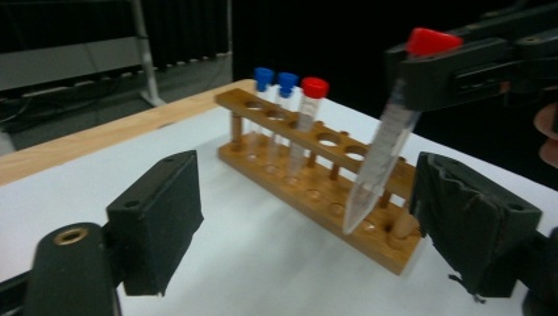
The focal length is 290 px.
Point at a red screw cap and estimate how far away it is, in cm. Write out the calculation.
Position in the image: (429, 42)
Opposite edges: (409, 39), (450, 49)
Span in pixels = sqrt((450 - 409)**2 + (49 - 39)**2) = 42 px
Real span ~ 1.7 cm
Distance = focal length * real span / span in pixels = 290 * 1.7 / 42 = 11.7 cm
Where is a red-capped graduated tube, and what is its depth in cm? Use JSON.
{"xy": [315, 84], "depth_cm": 23.8}
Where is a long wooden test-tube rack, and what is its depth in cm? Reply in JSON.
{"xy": [386, 236], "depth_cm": 26.4}
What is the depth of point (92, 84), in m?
1.887
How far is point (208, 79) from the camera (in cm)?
212.3
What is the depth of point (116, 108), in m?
1.681
